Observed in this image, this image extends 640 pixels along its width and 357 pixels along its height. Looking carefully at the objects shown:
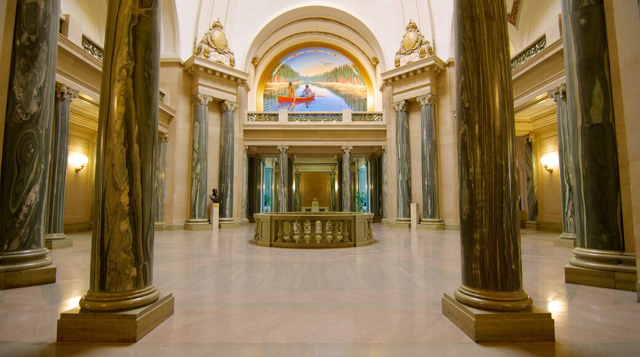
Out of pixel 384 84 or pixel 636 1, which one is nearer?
pixel 636 1

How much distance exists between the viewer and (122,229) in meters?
2.70

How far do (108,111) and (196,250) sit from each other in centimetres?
523

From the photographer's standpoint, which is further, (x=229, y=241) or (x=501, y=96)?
(x=229, y=241)

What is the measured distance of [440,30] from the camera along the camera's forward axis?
14.7 m

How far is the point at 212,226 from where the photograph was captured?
45.8ft

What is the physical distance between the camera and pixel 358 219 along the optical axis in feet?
27.6

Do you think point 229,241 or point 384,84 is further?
point 384,84

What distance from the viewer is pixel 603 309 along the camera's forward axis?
326 centimetres

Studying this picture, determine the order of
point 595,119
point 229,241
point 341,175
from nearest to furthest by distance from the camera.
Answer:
point 595,119, point 229,241, point 341,175

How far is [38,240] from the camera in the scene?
178 inches

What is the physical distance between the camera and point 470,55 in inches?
113

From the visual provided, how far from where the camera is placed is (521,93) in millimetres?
10773

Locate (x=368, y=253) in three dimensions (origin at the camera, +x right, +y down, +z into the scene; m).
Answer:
(1.04, 1.62, 6.99)

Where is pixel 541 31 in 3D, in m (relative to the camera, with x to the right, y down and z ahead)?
(8.52, -5.65, 12.55)

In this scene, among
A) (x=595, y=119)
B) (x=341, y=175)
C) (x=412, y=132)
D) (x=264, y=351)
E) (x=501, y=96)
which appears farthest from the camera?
(x=341, y=175)

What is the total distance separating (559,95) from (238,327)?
1005 cm

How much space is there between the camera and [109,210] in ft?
8.84

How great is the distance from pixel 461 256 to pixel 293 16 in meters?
18.0

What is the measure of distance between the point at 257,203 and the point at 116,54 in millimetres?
18958

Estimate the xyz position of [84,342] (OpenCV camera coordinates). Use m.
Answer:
(-1.80, 1.26, 2.49)

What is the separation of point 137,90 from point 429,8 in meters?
15.4

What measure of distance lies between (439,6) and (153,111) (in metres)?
15.4
